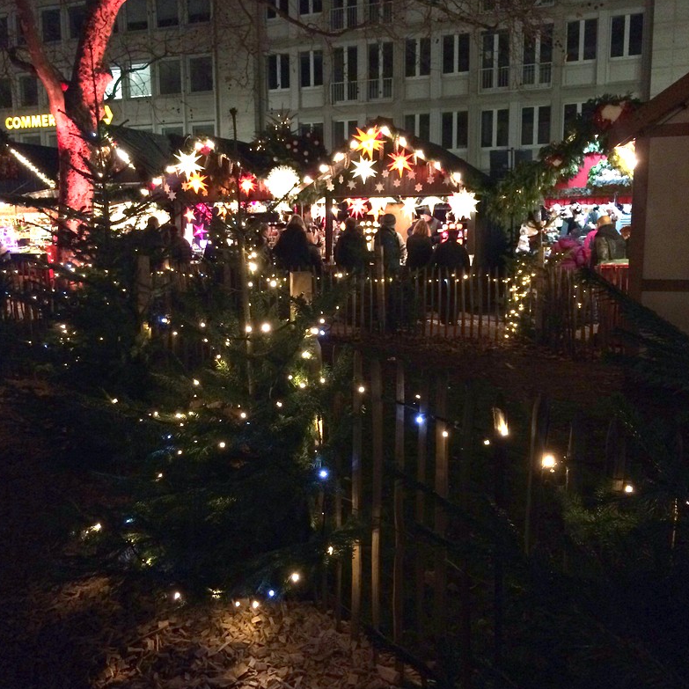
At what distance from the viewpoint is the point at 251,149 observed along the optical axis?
16.2 m

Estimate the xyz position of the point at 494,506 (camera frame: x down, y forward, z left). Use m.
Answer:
(0.40, 1.88, -0.37)

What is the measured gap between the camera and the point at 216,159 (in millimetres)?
15472

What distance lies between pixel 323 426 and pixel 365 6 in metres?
37.3

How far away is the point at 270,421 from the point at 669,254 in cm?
703

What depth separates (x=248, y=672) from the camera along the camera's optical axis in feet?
11.5

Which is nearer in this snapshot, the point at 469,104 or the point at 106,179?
the point at 106,179

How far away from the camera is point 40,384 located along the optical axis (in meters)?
8.77

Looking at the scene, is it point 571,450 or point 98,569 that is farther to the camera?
point 98,569

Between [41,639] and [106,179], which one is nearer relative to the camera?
[41,639]

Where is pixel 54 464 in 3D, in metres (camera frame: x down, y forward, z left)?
(0.95, 6.00, 2.31)

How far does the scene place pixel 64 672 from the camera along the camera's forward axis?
3.61 m

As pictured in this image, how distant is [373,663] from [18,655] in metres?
1.79

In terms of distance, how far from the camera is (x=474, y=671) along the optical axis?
313 centimetres

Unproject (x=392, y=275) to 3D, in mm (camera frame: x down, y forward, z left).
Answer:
(-1122, 12350, -777)

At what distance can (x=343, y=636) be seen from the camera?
373 centimetres

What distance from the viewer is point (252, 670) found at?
3.51 meters

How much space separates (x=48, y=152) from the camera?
21.4m

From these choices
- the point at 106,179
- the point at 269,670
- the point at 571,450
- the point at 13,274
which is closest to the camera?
the point at 571,450

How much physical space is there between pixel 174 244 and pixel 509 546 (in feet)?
19.1

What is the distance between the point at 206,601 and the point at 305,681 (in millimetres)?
690

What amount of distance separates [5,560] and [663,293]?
7741 mm

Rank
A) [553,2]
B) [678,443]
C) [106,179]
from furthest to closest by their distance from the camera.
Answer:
[553,2], [106,179], [678,443]
